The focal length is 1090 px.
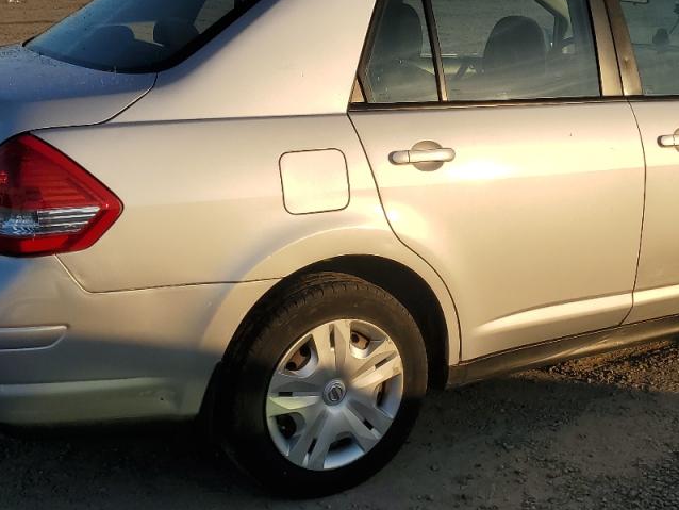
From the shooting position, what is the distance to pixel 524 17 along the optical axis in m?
3.85

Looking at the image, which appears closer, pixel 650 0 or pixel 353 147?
pixel 353 147

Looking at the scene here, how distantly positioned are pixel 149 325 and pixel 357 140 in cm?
83

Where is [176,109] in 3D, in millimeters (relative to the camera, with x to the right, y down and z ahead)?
(-463, -417, 3129)

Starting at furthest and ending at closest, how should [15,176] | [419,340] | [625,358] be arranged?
1. [625,358]
2. [419,340]
3. [15,176]

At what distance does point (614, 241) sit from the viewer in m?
3.83

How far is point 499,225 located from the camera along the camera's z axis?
11.7 ft

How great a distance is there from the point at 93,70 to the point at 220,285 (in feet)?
2.76

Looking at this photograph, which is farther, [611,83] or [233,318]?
[611,83]

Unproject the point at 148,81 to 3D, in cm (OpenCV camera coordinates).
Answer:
(-55, -51, 320)

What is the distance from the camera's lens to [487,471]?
3.73 metres

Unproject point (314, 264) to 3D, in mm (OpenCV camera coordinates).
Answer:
(-73, 28, 3282)

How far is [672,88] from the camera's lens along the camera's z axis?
4004 millimetres

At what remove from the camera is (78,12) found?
13.6 feet

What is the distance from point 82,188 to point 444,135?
114cm

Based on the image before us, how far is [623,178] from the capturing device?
3.77m

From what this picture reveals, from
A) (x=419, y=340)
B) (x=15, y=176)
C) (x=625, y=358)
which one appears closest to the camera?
(x=15, y=176)

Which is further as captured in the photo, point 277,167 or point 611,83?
point 611,83

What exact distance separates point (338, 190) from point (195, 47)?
616 millimetres

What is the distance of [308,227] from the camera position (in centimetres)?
321

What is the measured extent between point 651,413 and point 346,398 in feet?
4.48

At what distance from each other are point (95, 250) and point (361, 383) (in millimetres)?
952

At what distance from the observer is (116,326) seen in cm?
307
